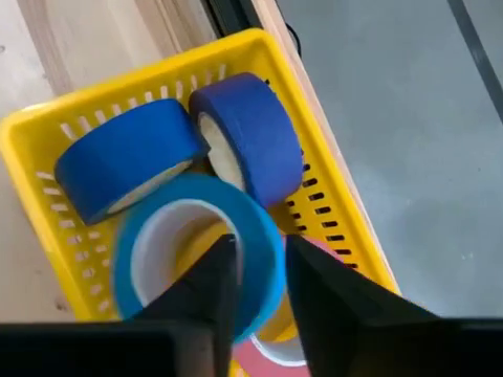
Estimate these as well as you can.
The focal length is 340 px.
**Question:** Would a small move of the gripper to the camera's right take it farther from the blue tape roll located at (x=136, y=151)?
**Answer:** yes

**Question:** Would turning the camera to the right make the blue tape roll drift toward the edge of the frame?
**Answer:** yes

